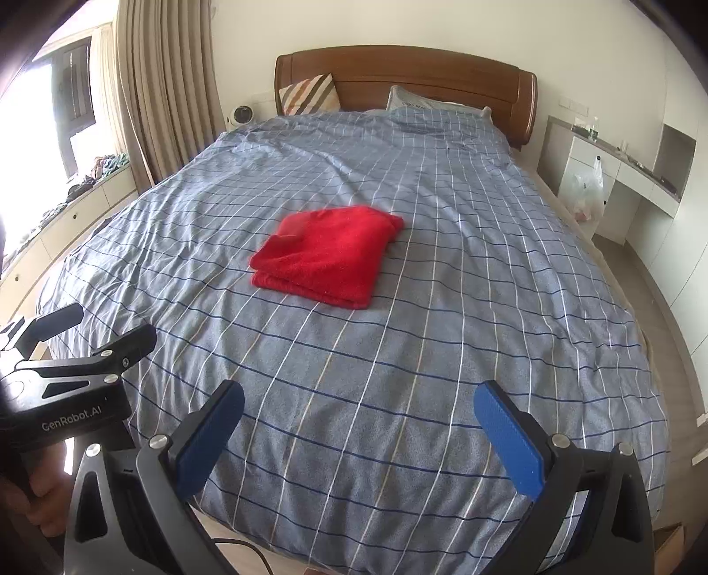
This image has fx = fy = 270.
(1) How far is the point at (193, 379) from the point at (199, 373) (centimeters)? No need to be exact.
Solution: roughly 1 centimeter
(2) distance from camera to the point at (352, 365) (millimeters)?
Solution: roughly 290 millimeters
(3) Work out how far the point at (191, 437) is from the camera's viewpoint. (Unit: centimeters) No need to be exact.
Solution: roughly 7 centimeters
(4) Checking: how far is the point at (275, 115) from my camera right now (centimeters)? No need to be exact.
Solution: roughly 171 centimeters
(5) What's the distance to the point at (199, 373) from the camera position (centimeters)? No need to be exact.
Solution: roughly 28 centimeters
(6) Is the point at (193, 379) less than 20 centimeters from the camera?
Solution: no
